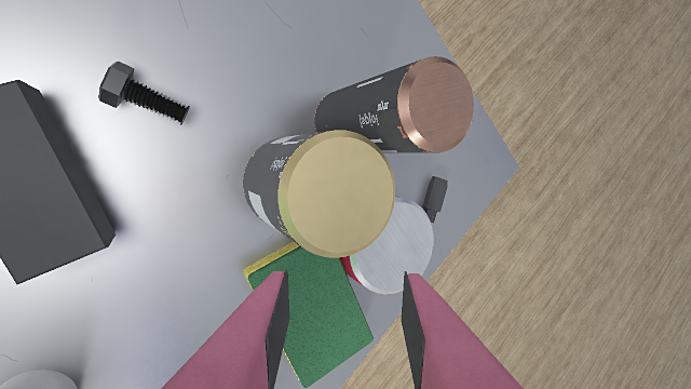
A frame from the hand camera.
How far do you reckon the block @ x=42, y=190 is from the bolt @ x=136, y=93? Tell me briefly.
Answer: Around 8.0 centimetres, point to point.
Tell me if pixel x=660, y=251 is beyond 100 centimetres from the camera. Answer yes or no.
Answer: Yes
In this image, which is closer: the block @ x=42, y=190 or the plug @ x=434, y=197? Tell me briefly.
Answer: The block, it seems.
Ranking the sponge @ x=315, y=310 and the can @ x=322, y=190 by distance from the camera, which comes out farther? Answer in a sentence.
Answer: The more distant is the sponge.
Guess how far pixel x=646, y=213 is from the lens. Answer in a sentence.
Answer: It's roughly 191.6 centimetres from the lens.
